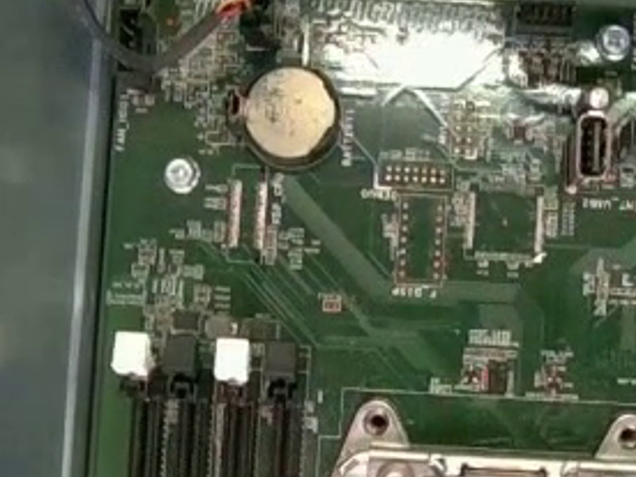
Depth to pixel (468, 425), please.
0.196 metres

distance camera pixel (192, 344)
0.187 metres

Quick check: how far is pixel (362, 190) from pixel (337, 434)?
0.054 metres

